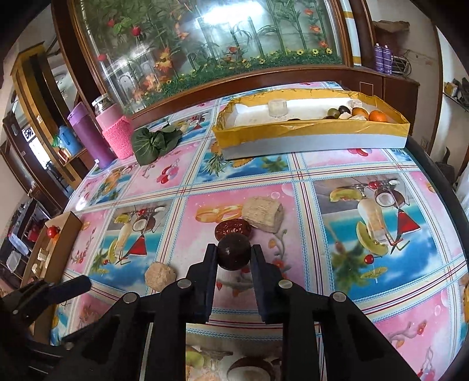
<question>Exceeds 2.1 in in width: the small dark round fruit?</question>
<answer>No</answer>
<question>If you stretched a string from the tabletop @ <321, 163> straight to the yellow-edged box @ <311, 133>, how long would it be? Tell me briefly.</question>
<answer>Around 1.5 in, point to point.</answer>
<question>Work out whether the pale rough block or the small dark round fruit is the more distant one. Answer in a sentence.</question>
<answer>That would be the pale rough block.</answer>
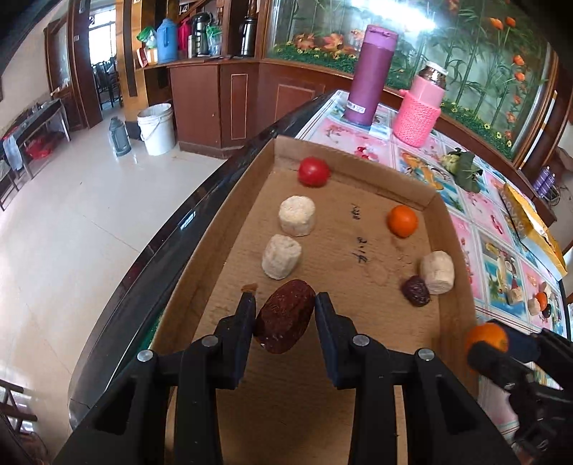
<question>Exceeds 2.2 in in width: the red tomato?</question>
<answer>No</answer>
<question>If you stretched a string from the red tomato @ <314, 172> straight to the cardboard tray @ <316, 417>, how long would it be? Tell me briefly.</question>
<answer>Around 8.3 in, point to point.</answer>
<question>Work out whether the smaller dark date @ <415, 290> or the cardboard tray is the more distant one. Answer in a sentence.</question>
<answer>That would be the smaller dark date.</answer>
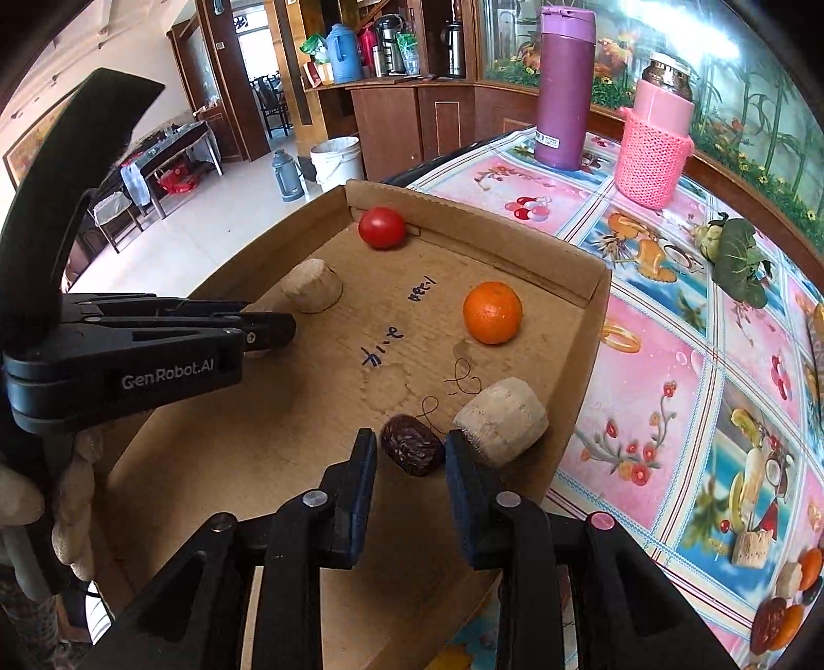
<question>If you stretched a string from the cardboard tray @ <582, 279> straight to the flowery tablecloth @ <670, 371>, how long would it be? Tell me briefly.</question>
<answer>Around 3.2 in, point to point.</answer>
<question>Work out whether the cardboard tray or the red tomato is the more distant one. Answer in a sentence.</question>
<answer>That would be the red tomato.</answer>
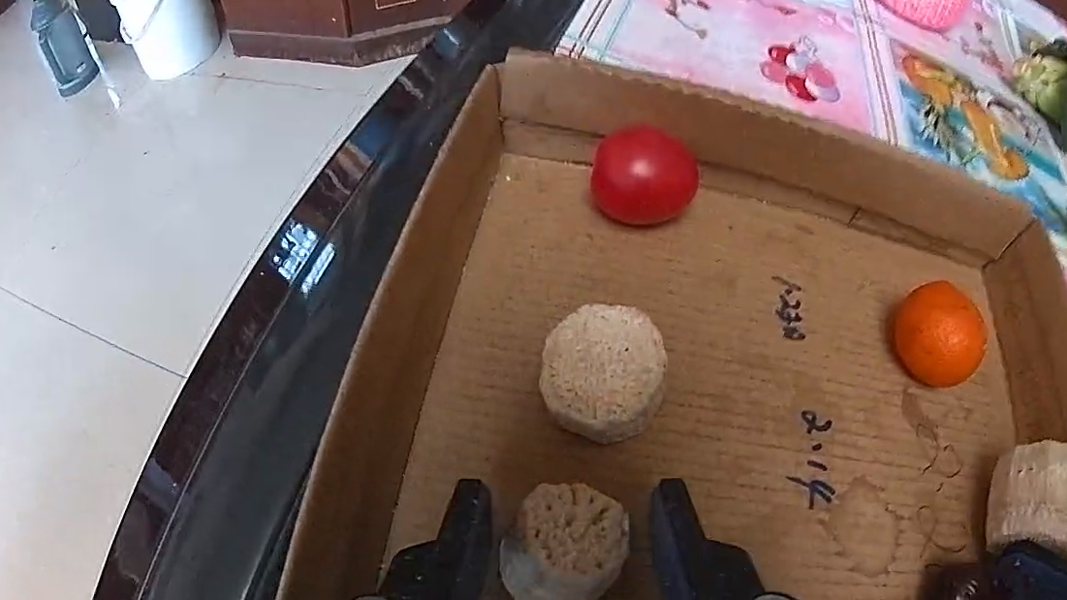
<question>If you stretched a string from the dark date @ <968, 599> straight to the red tomato @ <643, 174>, how long would it be? Tell me briefly.</question>
<answer>Around 5.9 in, point to point.</answer>
<question>Work out whether the dark date or the cardboard tray is the more distant one. Answer in a sentence.</question>
<answer>That would be the cardboard tray.</answer>
